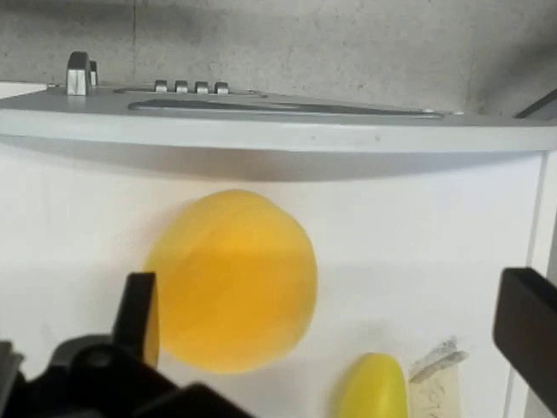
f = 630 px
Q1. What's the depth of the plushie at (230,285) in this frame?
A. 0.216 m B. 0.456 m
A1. A

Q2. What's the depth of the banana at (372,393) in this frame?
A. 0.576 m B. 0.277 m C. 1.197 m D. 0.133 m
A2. B

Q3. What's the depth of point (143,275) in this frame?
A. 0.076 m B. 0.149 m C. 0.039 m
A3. B

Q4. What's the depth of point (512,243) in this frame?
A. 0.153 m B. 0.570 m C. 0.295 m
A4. C

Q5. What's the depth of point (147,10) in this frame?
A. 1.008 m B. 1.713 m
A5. A

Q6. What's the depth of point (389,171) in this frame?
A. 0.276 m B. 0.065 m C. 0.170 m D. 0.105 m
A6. A

